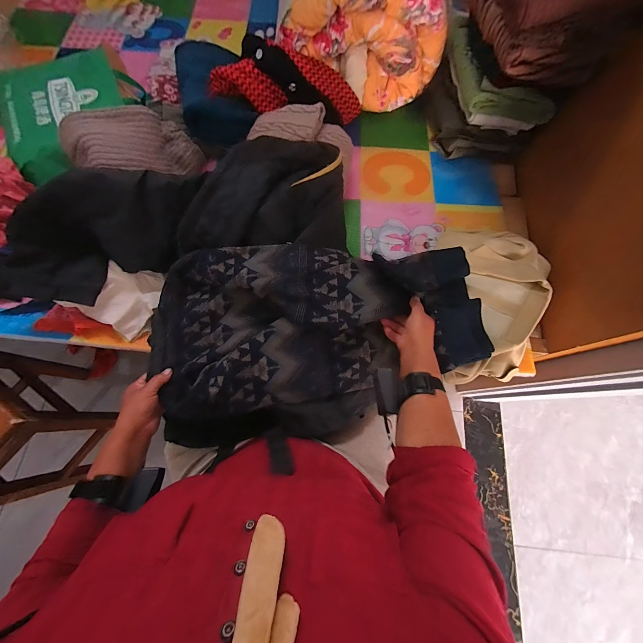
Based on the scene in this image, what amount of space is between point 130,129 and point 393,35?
0.68 m

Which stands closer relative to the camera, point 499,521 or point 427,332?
point 427,332

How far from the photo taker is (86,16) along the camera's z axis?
3.268ft

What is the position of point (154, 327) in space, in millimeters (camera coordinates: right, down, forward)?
(-318, 11, 520)

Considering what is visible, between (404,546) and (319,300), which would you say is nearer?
(404,546)

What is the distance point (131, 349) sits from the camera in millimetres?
571

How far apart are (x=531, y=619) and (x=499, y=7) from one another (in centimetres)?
168.4

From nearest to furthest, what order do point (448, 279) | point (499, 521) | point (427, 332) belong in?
point (427, 332)
point (448, 279)
point (499, 521)

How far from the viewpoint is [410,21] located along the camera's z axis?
2.187 feet

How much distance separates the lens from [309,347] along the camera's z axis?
519 millimetres

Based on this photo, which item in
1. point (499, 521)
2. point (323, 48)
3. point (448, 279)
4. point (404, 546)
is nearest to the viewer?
point (404, 546)

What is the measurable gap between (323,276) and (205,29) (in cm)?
109.2

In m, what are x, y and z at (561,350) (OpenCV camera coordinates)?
(0.516, 0.063, 0.585)

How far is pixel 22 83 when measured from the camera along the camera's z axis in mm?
704

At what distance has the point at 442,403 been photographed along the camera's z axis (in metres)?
0.38

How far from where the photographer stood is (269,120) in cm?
67.1

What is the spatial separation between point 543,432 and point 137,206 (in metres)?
1.50

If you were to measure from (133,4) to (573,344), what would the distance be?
179.0cm

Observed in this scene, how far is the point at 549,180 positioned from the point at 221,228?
0.79m

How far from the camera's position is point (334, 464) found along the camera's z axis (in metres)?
0.42

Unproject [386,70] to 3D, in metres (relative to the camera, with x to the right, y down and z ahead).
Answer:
(0.176, -0.682, 0.741)

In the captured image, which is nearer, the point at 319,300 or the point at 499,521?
the point at 319,300

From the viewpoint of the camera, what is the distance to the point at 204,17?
98.6cm
